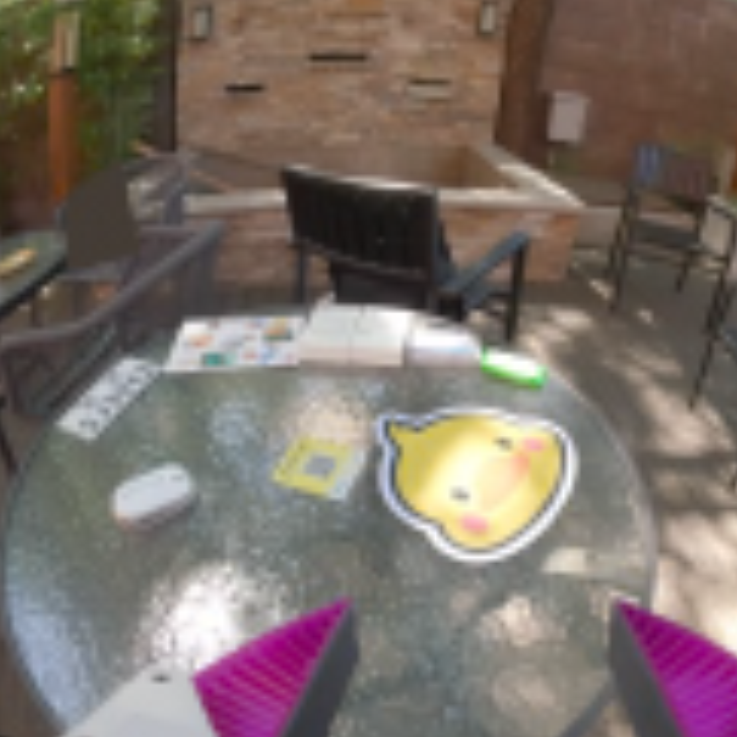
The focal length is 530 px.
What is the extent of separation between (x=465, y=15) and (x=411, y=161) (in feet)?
4.320

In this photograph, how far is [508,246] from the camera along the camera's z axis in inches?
56.52

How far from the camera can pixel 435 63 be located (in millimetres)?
3697

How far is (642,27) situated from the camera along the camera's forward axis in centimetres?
358.3

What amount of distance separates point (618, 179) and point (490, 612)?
16.339 feet

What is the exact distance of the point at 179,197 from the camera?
6.175 feet

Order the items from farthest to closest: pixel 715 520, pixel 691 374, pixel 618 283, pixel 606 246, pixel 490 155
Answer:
pixel 490 155 > pixel 606 246 > pixel 618 283 > pixel 691 374 > pixel 715 520

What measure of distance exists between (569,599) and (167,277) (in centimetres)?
90.0

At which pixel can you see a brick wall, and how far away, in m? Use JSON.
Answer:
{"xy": [350, 27], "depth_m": 3.491}

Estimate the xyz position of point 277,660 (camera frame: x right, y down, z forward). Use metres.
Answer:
(-0.026, 0.071, 0.118)

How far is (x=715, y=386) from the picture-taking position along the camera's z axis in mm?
1957

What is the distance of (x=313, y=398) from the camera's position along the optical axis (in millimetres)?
701

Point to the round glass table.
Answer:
(228,618)

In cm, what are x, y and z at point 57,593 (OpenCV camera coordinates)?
(-33.4, 21.3, 43.6)

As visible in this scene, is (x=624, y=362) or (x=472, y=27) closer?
(x=624, y=362)

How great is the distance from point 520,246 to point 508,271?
1298mm

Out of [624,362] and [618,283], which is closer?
[624,362]

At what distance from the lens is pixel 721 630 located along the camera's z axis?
1.030 metres

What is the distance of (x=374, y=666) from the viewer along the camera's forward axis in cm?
39.0
